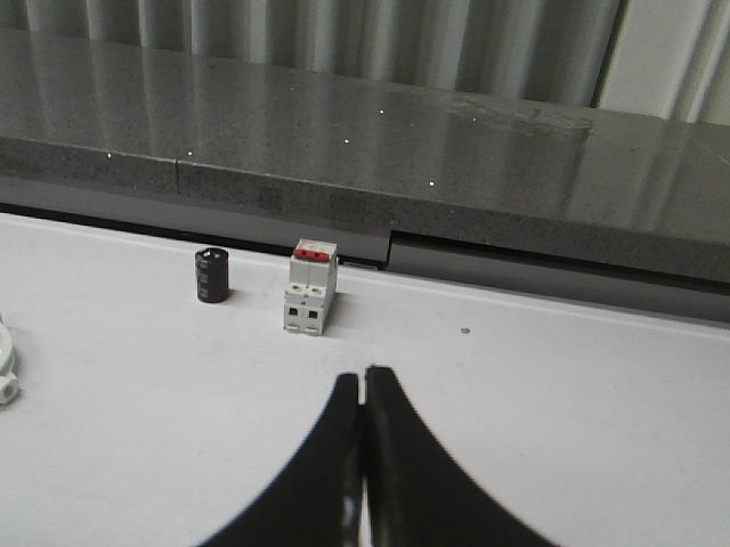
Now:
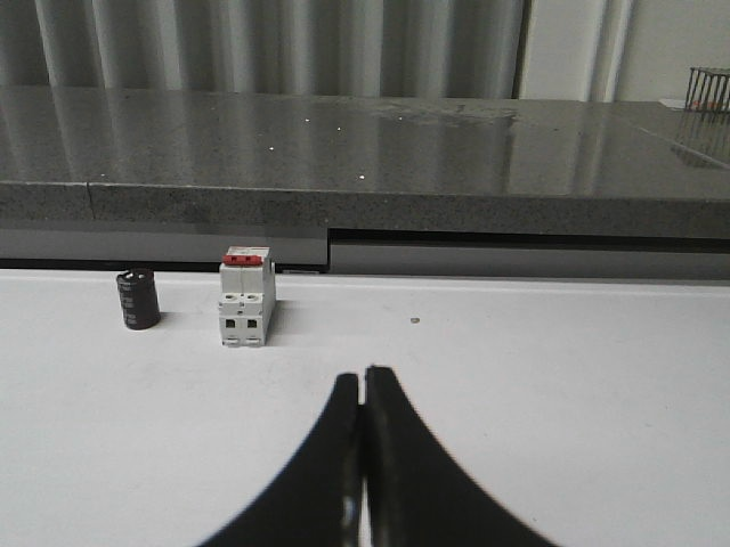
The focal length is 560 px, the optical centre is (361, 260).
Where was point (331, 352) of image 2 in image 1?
[382, 352]
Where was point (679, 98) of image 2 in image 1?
out of view
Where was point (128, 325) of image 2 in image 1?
[200, 298]
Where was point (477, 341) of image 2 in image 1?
[523, 360]
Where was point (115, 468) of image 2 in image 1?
[184, 435]
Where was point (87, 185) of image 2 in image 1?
[176, 162]
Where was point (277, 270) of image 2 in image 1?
[339, 262]
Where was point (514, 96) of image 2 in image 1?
[594, 101]
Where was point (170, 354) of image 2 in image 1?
[236, 333]
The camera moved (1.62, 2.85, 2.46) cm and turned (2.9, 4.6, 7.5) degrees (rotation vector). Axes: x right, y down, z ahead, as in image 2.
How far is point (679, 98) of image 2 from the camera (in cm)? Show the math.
Same point in image 1: out of view, so can't triangulate
Depth by eye ≈ 109.2 cm
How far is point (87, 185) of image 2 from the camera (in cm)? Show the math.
Same point in image 1: (176, 162)
Lens distortion: small
Corrected for the turn = (176, 162) rotated by (-2.9, -4.6, -7.5) degrees = (116, 217)
Disparity in y = 217 − 185 = 32 px
Pixels from centre = 217 − 260 = -43 px
Depth = (focal length × move down − pixels from centre × move ahead) / disparity = (560 × 2.85 − (-43) × 2.46) / 32 = (1596 − (-105.78)) / 32 = 1701.78 / 32 = 53.2 cm
